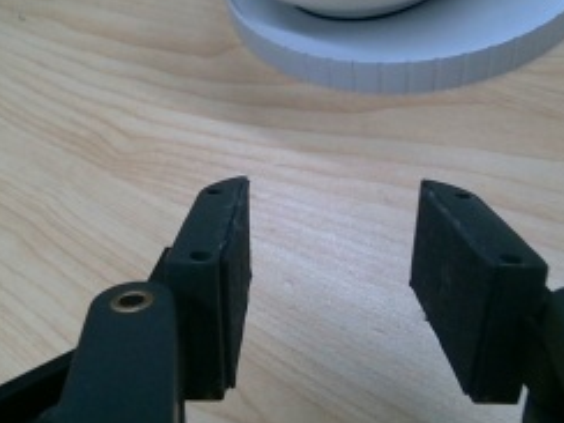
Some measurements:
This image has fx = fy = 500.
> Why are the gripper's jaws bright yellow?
They aren't yellow; they're black.
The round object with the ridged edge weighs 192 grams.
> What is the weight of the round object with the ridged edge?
It weighs 192 grams.
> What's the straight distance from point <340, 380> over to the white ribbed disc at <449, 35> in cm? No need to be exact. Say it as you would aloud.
thirteen centimetres
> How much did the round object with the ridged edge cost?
The photo doesn't show what it cost, so I can't tell.
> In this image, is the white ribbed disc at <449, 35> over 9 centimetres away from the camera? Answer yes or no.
yes
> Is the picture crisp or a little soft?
A little soft and grainy.
